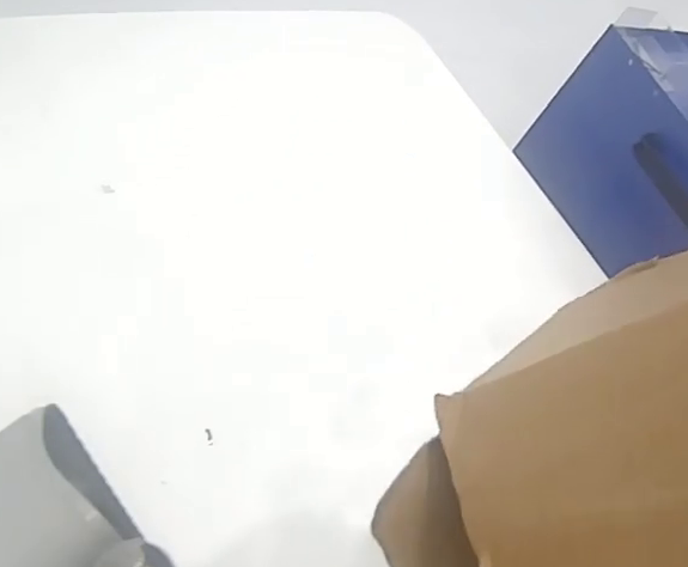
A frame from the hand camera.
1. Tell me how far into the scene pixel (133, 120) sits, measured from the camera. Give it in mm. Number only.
540
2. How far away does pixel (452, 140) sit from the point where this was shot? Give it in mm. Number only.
714
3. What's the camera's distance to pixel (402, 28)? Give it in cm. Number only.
80.5
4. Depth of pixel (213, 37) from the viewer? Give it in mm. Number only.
641
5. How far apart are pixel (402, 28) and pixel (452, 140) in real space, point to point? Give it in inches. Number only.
7.3
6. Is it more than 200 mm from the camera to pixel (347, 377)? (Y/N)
Y
